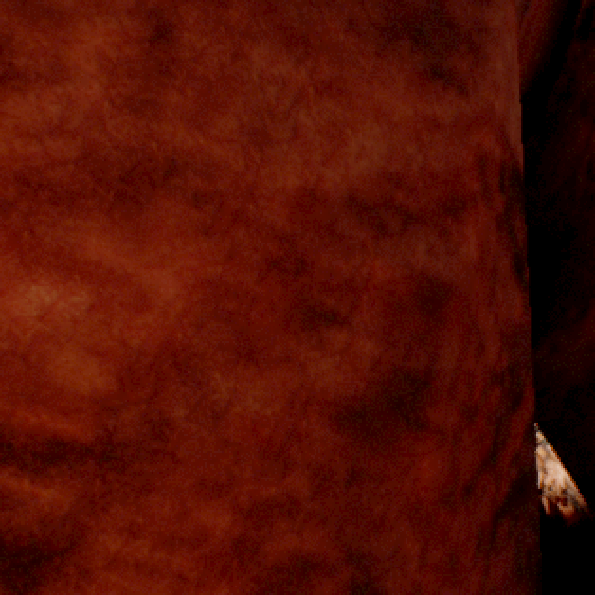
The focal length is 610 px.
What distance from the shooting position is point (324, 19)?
2.25m

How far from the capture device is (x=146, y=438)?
66.1 inches

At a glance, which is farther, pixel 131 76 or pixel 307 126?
pixel 307 126

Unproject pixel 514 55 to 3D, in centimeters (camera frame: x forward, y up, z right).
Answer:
(261, 92, 85)

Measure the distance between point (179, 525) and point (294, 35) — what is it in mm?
1643

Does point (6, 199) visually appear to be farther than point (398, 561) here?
No

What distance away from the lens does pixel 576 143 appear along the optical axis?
511 cm

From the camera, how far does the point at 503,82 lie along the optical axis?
251 cm

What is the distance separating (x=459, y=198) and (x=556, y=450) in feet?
11.5

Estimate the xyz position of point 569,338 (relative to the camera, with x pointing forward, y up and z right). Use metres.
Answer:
(5.02, -0.37, 2.20)

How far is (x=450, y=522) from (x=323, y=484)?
2.04ft

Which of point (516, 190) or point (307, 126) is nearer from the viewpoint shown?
point (307, 126)

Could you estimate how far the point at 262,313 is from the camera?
190 centimetres

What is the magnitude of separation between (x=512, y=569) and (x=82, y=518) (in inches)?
84.9

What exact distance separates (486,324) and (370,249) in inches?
25.8

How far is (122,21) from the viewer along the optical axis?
2003mm

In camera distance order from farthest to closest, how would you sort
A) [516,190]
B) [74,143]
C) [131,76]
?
[516,190] → [131,76] → [74,143]

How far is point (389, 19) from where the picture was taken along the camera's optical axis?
2.34m

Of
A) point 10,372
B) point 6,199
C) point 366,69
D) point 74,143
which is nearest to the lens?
point 10,372

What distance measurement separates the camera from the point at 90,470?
1.60 meters

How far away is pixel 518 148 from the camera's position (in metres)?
2.68

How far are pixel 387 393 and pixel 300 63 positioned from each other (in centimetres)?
114

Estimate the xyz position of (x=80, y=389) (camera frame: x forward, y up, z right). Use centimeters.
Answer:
(164, -26, -60)
